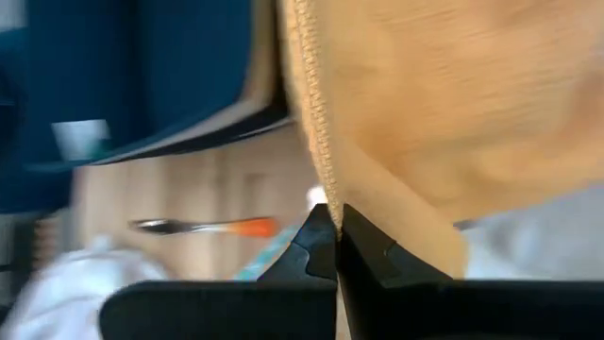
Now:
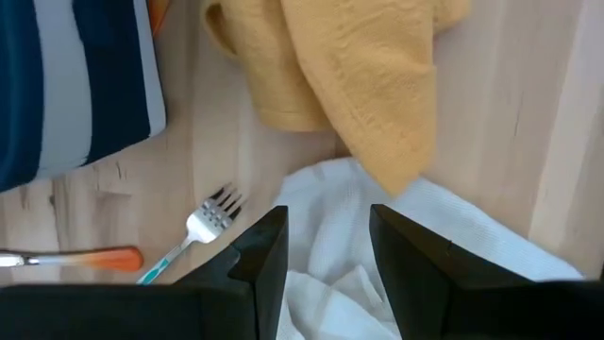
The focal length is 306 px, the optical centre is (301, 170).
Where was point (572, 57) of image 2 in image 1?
out of view
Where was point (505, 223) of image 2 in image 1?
out of view
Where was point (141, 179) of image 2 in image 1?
[279, 161]
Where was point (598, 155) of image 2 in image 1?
out of view
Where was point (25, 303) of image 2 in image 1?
on the gripper
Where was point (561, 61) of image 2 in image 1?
out of view
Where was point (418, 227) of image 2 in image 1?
on the gripper
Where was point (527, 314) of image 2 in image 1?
on the gripper
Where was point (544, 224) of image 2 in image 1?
out of view
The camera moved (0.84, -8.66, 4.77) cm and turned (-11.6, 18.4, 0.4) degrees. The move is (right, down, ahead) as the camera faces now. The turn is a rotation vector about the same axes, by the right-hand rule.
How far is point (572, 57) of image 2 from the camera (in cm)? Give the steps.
Same point in image 1: out of view, so can't triangulate
Depth by eye ≈ 21.3 cm
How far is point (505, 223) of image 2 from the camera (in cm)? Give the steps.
Same point in image 1: out of view, so can't triangulate
Depth by eye ≈ 23.9 cm
